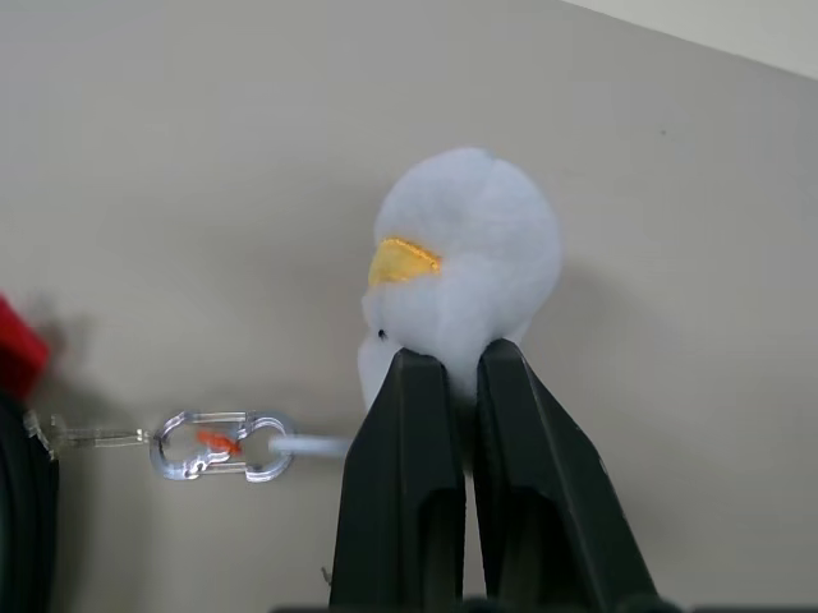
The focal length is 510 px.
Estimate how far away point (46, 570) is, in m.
0.121
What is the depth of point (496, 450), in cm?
6.5
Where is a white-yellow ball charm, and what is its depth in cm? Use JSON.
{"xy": [468, 256], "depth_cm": 8.6}
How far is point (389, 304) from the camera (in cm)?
9.0
